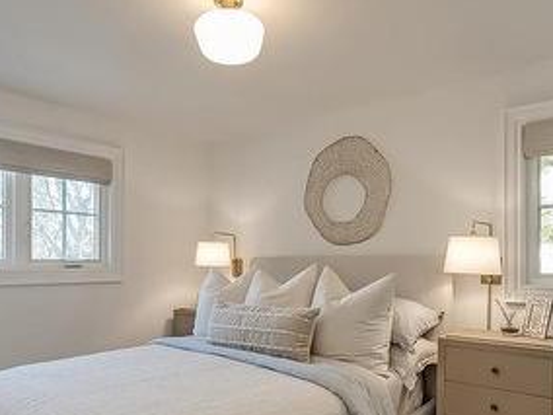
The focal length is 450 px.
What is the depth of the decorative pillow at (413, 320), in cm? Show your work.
Edges: (408, 298), (408, 350)
True size: about 28.2 cm
Apparent size = 350 - 298 = 52 px
Depth = focal length * true size / apparent size = 450 * 28.2 / 52 = 244.0 cm
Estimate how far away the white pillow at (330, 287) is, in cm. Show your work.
Edges: (324, 265), (324, 307)
True size: about 24.5 cm
Apparent size = 307 - 265 = 42 px
Depth = focal length * true size / apparent size = 450 * 24.5 / 42 = 262.5 cm
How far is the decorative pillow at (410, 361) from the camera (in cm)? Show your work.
Edges: (414, 343), (414, 388)
True size: about 23.8 cm
Apparent size = 388 - 343 = 45 px
Depth = focal length * true size / apparent size = 450 * 23.8 / 45 = 238.0 cm
